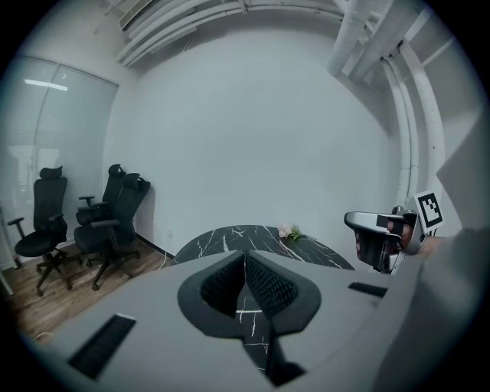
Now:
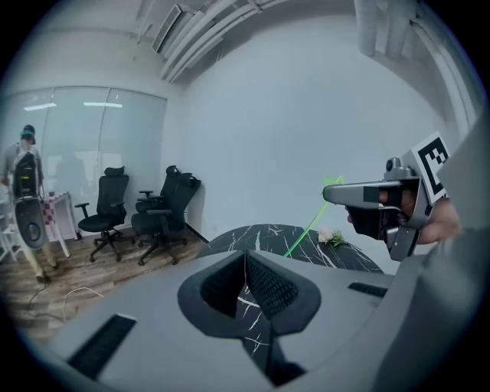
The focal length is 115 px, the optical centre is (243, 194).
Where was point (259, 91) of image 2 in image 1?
[223, 90]
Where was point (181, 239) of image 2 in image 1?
[133, 252]
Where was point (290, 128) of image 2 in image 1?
[250, 131]
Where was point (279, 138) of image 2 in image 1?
[238, 141]
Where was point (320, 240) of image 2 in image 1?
[281, 235]
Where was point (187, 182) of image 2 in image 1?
[133, 185]
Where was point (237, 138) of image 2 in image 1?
[194, 136]
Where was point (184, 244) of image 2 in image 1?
[138, 258]
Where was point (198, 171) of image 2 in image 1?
[147, 172]
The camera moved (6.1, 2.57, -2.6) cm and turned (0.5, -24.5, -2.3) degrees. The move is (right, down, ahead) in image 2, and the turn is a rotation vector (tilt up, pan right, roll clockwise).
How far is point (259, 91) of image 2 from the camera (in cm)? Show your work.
Same point in image 1: (223, 90)
Lens distortion: too large to triangulate
Depth ≈ 82.1 cm
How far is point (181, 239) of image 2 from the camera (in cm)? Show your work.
Same point in image 1: (133, 252)
Lens distortion: too large to triangulate
Depth ≈ 150.7 cm
